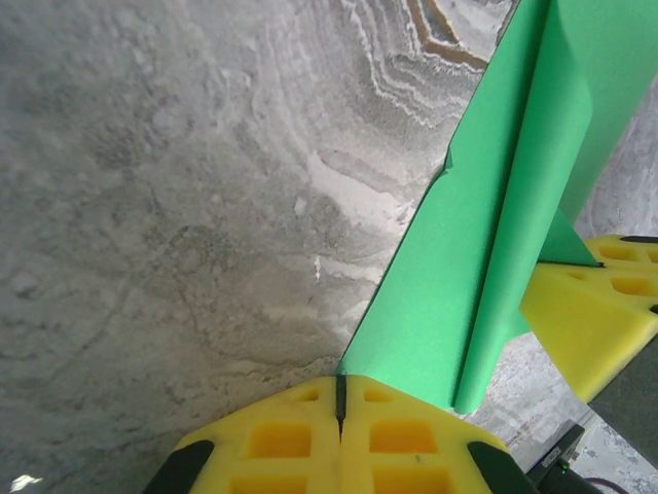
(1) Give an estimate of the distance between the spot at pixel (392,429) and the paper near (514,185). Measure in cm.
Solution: Looks like 6.9 centimetres.
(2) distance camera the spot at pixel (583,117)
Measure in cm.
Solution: Roughly 9.3 centimetres.
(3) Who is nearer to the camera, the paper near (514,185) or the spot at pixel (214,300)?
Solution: The spot at pixel (214,300) is closest.
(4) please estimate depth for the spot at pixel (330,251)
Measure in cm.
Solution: Approximately 7.5 centimetres.
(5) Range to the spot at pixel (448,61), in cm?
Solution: It's about 7.5 centimetres away.
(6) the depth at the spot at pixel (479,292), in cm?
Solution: It's 12.5 centimetres away.
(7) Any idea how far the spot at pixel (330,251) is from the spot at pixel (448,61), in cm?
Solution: I get 4.2 centimetres.
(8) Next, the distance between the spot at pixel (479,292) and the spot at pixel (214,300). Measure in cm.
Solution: 9.0 centimetres
